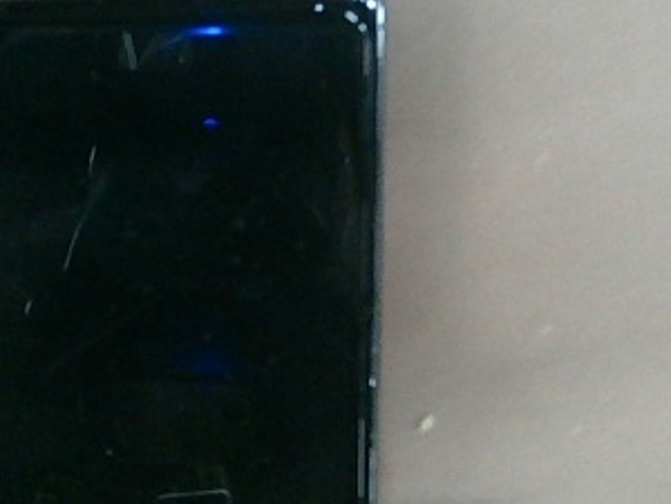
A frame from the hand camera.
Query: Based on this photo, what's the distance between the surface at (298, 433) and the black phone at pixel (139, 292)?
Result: 1.2 in
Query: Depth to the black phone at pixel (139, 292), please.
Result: 4.5 in
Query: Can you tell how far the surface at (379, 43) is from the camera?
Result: 4.4 in
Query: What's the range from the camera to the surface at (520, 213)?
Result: 5.4 in
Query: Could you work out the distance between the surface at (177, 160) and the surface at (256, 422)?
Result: 1.5 in
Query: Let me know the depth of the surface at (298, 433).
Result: 4.9 in
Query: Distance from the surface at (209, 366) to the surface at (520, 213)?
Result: 2.1 in
